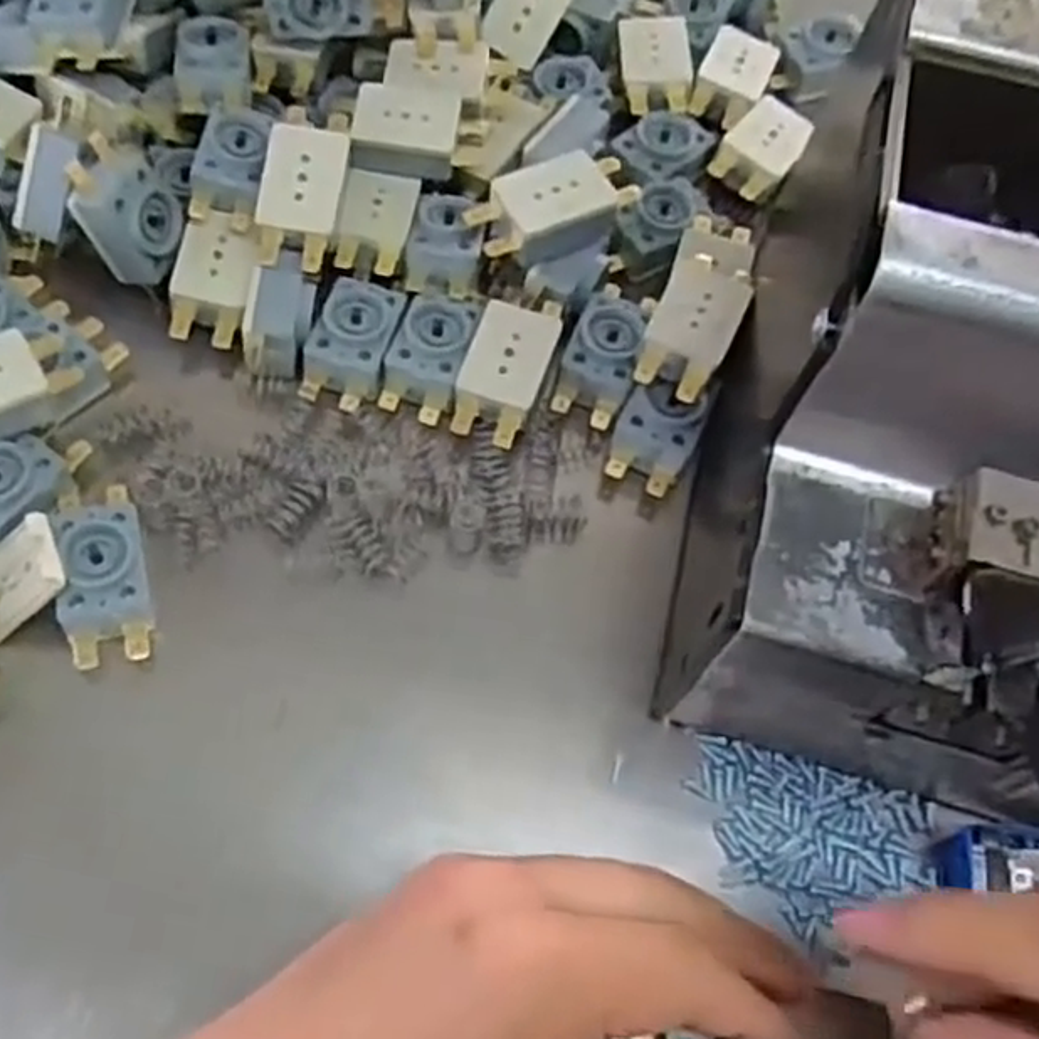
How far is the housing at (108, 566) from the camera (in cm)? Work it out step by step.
Opposite edges: (110, 486), (139, 661)
Actual size ≈ 5.4 cm
Size in the image = √((139 - 110)² + (661 - 486)²) = 177 px
Focal length ≈ 1100 px
Distance from the camera = focal length × actual size / size in the image = 1100 × 5.4 / 177 = 33.6 cm
